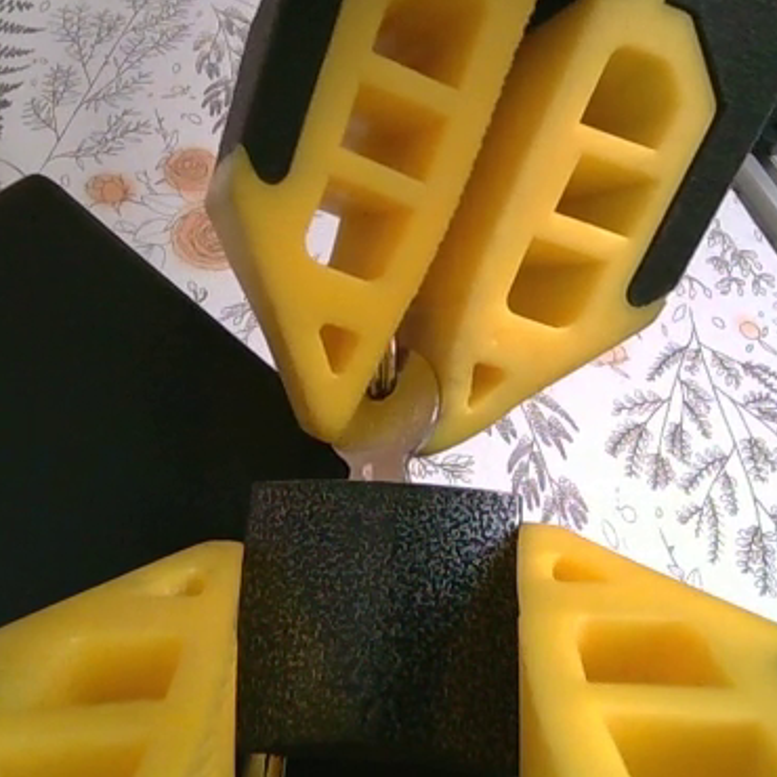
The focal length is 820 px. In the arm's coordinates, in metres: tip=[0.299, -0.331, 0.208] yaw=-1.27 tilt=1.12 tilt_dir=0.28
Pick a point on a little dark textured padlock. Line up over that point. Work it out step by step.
Little dark textured padlock: at (385, 561)
Going straight down, the gripper lands at: (373, 577)
Gap right in the picture ≈ 0.001 m
Gap up in the picture ≈ 0.000 m
Picture right, in the arm's axes = (cos(yaw), sin(yaw)) = (cos(-1.27), sin(-1.27)) = (0.296, -0.955)
Picture up, in the arm's axes = (-sin(yaw), cos(yaw)) = (0.955, 0.296)
Move = gap right × picture right + gap up × picture up = 0.001 × (0.296, -0.955) + 0.000 × (0.955, 0.296) = (0.000, -0.001) m
New position = tip + move = (0.299, -0.331) + (0.000, -0.001) = (0.299, -0.332) m
Distance to move = √(0.000² + (-0.001)²) = 0.001 m
Lined up already (within 0.02 m)? 0.001 < 0.02, so yes
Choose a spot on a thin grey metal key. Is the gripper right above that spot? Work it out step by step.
Thin grey metal key: at (393, 429)
Going straight down, the gripper lands at: (373, 577)
Gap right in the picture ≈ 0.002 m
Gap up in the picture ≈ 0.018 m
Picture right, in the arm's axes = (cos(yaw), sin(yaw)) = (cos(-1.27), sin(-1.27)) = (0.296, -0.955)
Picture up, in the arm's axes = (-sin(yaw), cos(yaw)) = (0.955, 0.296)
Move = gap right × picture right + gap up × picture up = 0.002 × (0.296, -0.955) + 0.018 × (0.955, 0.296) = (0.018, 0.003) m
New position = tip + move = (0.299, -0.331) + (0.018, 0.003) = (0.317, -0.328) m
Distance to move = √(0.018² + 0.003²) = 0.018 m
Lined up (within 0.02 m)? 0.018 < 0.02, so yes
